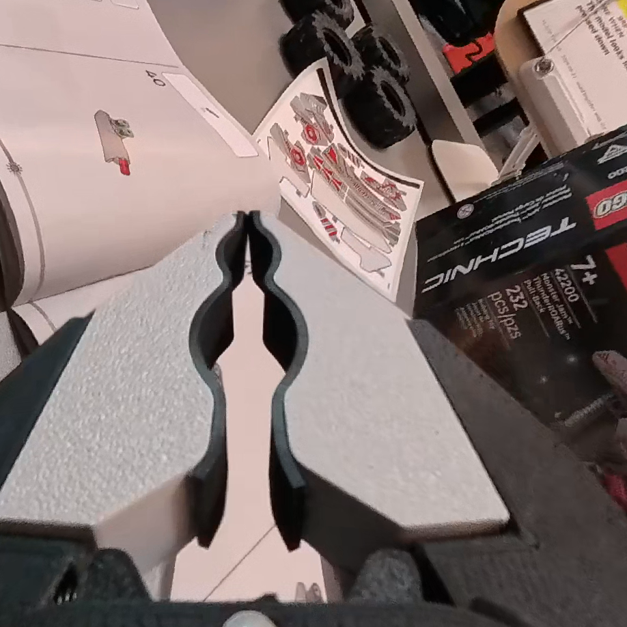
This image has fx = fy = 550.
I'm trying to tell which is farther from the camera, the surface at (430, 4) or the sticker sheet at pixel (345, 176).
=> The surface at (430, 4).
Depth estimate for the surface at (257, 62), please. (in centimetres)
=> 30.6 centimetres.
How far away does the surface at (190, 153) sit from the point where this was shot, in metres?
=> 0.196 metres.
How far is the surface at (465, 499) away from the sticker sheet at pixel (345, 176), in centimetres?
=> 28.7 centimetres.
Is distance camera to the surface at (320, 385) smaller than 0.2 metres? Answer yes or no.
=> Yes.
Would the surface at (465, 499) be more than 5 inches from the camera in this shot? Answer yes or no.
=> No.
